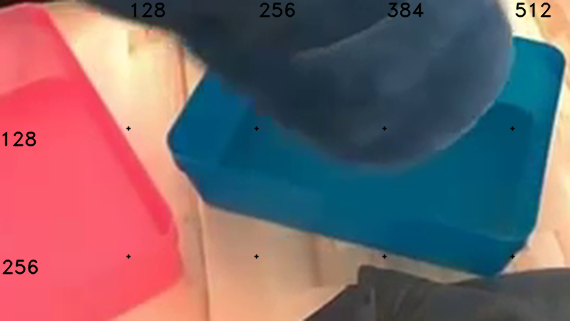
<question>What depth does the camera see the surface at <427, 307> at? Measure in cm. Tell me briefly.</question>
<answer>It's about 41.6 centimetres away.</answer>
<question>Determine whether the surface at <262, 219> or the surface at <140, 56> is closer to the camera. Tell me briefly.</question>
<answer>The surface at <262, 219> is closer.</answer>
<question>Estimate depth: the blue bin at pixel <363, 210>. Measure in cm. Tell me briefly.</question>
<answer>Maybe 46.0 centimetres.</answer>
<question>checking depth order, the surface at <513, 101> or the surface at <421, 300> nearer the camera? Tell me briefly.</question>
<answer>Should be the surface at <421, 300>.</answer>
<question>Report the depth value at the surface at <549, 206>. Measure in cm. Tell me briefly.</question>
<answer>Approximately 51.1 centimetres.</answer>
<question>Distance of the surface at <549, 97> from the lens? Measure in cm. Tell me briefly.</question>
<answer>51.6 centimetres from the camera.</answer>
